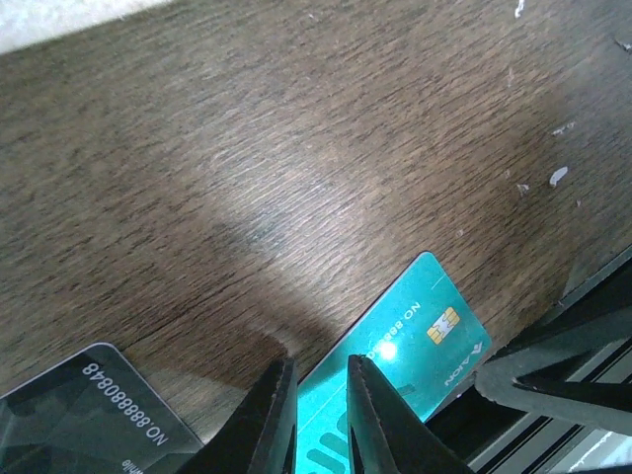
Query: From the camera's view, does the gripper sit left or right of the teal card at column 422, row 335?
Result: Left
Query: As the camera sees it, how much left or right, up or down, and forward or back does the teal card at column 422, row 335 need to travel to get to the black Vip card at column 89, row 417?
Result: 7.6 centimetres to the left, 0.8 centimetres down, 3.7 centimetres back
